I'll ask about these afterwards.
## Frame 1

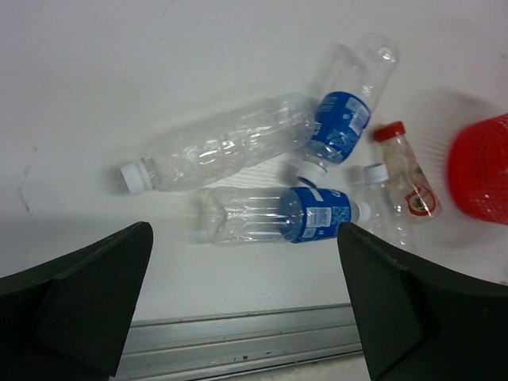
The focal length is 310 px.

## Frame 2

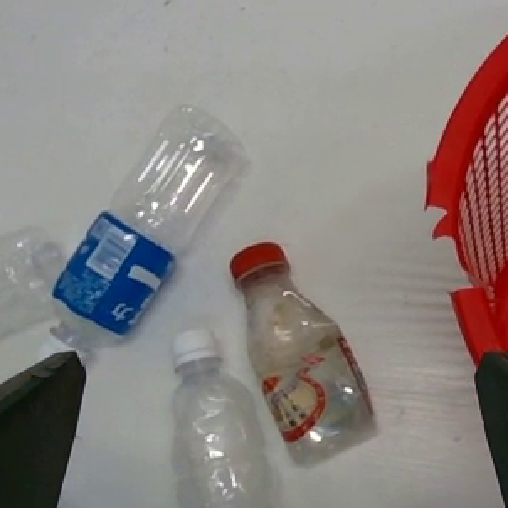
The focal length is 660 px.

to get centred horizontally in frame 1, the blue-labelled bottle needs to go left.
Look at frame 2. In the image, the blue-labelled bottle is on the left.
